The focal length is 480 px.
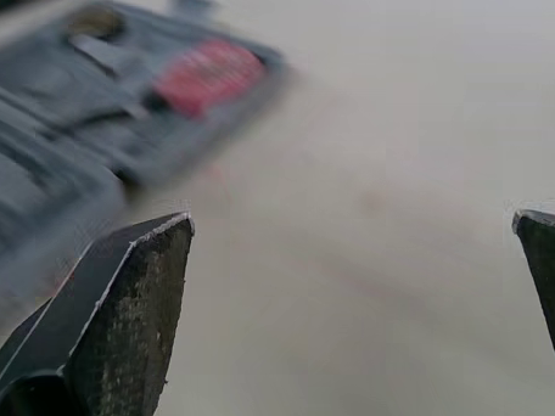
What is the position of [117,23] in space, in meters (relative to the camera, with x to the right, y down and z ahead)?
(-0.120, -0.139, 0.362)

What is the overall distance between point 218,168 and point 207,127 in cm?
2.5

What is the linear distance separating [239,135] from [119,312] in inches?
8.37

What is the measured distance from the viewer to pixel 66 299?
64 millimetres

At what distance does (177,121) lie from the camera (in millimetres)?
278

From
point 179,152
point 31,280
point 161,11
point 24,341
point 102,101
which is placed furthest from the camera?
point 161,11

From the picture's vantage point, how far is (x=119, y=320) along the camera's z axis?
0.066 m

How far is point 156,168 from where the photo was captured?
0.241m

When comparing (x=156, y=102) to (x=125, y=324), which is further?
(x=156, y=102)

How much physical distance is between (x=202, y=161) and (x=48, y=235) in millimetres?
84

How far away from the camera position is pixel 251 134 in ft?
0.889

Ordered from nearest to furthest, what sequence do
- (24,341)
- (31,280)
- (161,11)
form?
(24,341) → (31,280) → (161,11)

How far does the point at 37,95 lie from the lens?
32.0 centimetres

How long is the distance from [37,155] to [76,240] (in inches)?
3.05

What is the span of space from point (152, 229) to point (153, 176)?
6.33 inches

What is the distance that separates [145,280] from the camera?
76mm

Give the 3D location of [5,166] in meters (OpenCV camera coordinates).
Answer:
(-0.146, -0.023, 0.262)

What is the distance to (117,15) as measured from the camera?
36.9cm

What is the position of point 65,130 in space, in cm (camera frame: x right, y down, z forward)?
(-12.0, -4.4, 27.6)

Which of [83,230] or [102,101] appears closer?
[83,230]

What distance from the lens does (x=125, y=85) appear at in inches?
12.25

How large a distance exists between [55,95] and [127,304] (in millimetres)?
290

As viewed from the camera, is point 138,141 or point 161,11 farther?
point 161,11
